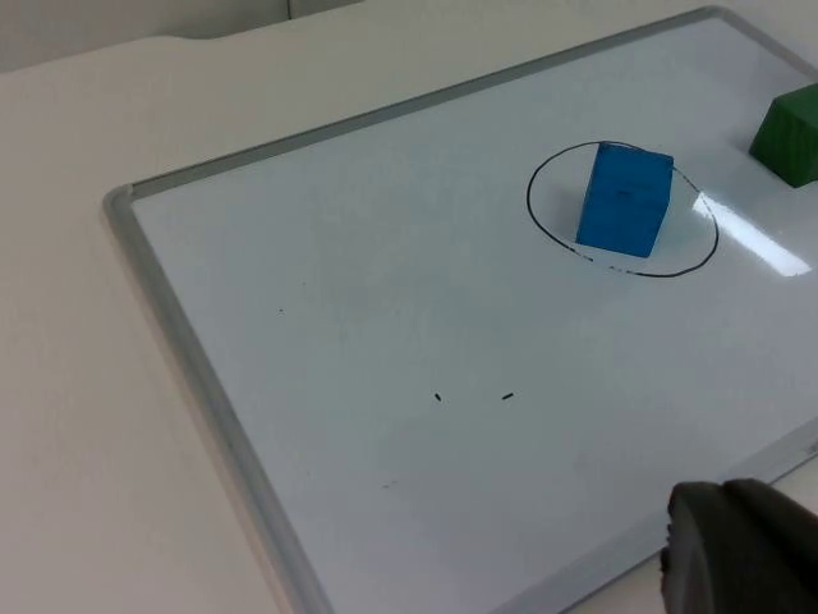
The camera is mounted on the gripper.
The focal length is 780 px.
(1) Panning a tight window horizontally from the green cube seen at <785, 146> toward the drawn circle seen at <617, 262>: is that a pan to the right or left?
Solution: Left
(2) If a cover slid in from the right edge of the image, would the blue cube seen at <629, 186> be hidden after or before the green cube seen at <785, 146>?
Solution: After
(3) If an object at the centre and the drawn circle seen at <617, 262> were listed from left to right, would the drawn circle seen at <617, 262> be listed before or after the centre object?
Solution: After
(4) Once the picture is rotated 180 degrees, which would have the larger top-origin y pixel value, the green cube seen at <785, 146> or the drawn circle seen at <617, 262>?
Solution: The green cube
